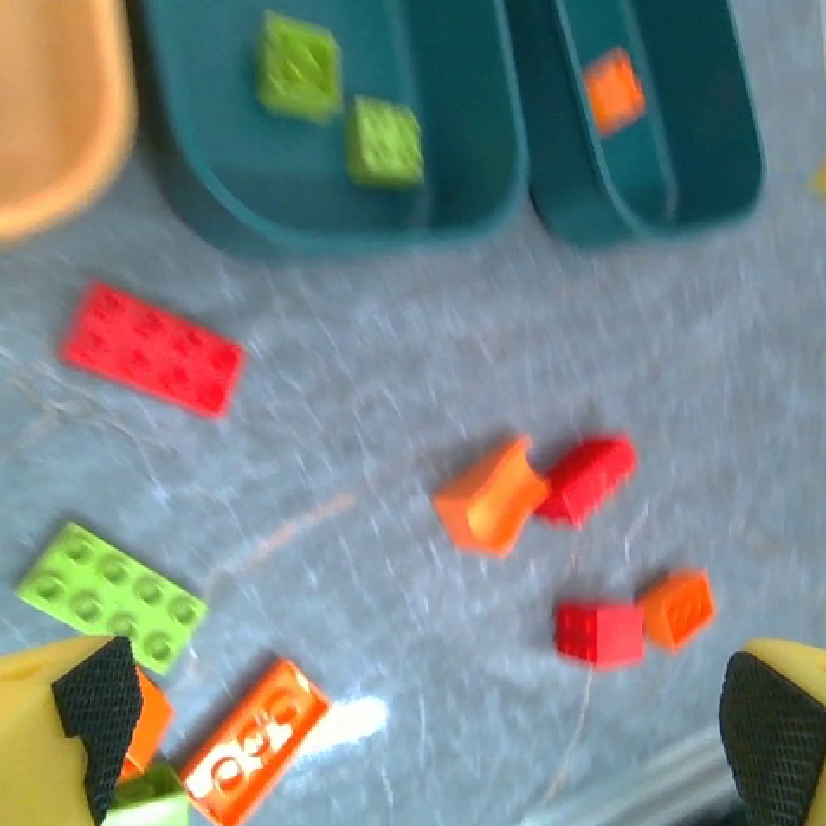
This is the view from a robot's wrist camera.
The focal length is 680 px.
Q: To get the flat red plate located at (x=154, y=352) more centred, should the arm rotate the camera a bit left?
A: yes
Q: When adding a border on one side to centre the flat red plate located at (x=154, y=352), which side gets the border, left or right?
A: left
